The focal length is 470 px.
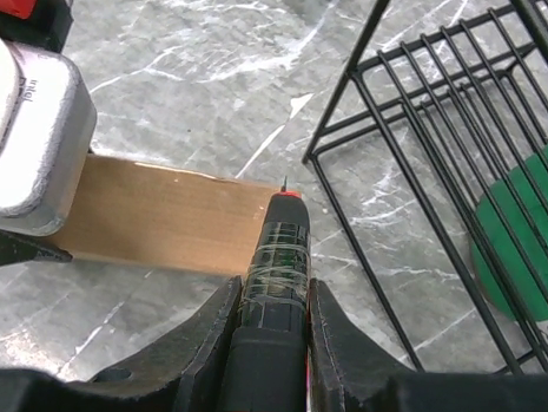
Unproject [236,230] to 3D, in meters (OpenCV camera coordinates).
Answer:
(-0.020, 0.014, 0.251)

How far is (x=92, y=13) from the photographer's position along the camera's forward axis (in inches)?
15.02

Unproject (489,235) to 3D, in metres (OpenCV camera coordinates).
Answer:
(0.151, 0.021, 0.318)

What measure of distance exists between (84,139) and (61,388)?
0.318 ft

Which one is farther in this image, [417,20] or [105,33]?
[417,20]

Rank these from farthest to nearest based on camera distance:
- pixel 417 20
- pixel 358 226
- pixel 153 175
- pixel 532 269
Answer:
pixel 417 20 > pixel 358 226 > pixel 153 175 > pixel 532 269

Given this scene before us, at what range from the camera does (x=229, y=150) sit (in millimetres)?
364

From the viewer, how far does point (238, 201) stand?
253 mm

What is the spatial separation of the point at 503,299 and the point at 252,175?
20.5 centimetres

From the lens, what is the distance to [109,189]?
9.76 inches

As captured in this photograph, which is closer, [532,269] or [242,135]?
[532,269]

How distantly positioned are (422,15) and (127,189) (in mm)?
311

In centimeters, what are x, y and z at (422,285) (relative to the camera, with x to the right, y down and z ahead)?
(11.5, 6.1, 35.2)

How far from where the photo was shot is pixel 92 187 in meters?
0.247

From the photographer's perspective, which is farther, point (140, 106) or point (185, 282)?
point (140, 106)

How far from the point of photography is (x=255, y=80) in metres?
0.382

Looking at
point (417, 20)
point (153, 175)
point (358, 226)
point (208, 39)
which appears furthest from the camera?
point (417, 20)

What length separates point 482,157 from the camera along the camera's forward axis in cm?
38.3

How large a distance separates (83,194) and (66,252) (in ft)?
0.104

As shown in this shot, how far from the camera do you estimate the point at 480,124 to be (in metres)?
0.391

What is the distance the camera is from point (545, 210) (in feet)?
0.830

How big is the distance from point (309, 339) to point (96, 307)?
250 mm

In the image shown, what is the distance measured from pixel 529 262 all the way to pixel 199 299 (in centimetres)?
21.5
